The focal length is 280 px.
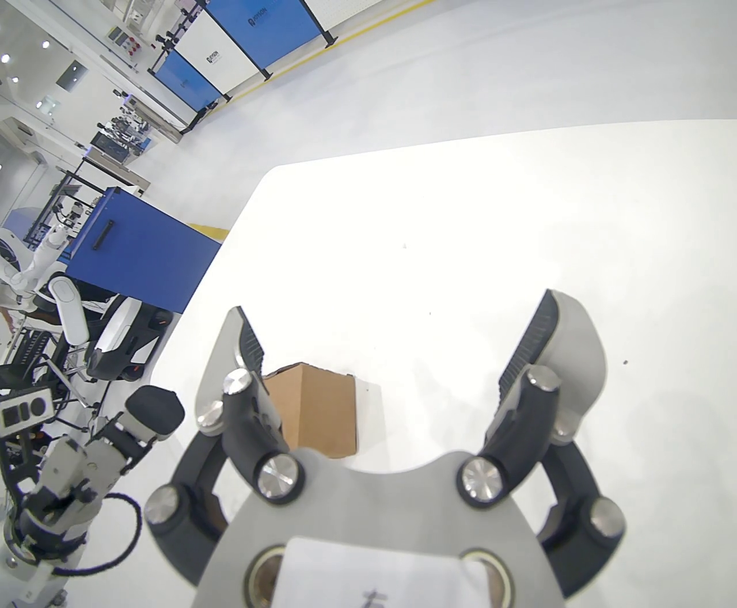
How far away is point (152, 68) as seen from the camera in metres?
4.02

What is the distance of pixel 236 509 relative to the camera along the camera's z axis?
0.33 metres

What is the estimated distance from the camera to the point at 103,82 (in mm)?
3871

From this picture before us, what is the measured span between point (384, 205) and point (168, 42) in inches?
221.42

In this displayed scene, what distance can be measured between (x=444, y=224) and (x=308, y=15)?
414.3 cm

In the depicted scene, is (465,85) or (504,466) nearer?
(504,466)

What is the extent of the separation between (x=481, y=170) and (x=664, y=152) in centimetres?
17.6

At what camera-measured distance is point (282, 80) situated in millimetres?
3366

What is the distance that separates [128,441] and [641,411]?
43.3 cm

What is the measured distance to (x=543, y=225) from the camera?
285 millimetres

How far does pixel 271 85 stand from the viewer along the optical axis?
3549 mm

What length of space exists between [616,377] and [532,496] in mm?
110

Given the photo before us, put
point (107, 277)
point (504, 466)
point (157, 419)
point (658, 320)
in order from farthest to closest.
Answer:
point (107, 277) > point (157, 419) > point (658, 320) > point (504, 466)

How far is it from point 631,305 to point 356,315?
272 millimetres

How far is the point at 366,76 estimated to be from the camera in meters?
2.19

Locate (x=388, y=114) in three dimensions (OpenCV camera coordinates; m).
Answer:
(0.086, -1.142, 1.792)

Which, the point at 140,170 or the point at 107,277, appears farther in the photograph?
the point at 140,170

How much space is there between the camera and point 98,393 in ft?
8.41

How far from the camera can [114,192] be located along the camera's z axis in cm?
103.9

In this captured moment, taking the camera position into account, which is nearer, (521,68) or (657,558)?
(657,558)

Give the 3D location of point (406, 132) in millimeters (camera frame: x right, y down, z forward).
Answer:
(186, -919, 1618)

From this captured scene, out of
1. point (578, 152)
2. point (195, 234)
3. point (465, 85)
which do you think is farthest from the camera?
point (465, 85)

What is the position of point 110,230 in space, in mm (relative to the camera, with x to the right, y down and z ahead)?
(-1066, -236, 1044)
